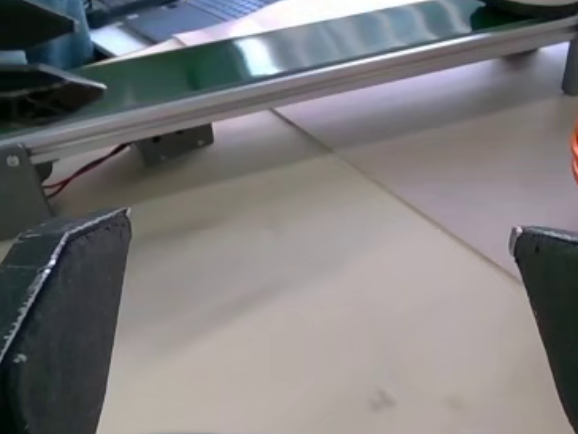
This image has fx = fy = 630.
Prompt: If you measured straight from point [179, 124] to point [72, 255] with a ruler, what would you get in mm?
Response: 288 mm

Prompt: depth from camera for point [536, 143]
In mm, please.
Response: 418 mm

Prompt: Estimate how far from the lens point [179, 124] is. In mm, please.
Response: 357 mm

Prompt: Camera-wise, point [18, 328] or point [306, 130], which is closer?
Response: point [18, 328]

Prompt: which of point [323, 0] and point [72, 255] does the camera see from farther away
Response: point [323, 0]

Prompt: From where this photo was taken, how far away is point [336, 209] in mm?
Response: 381 mm

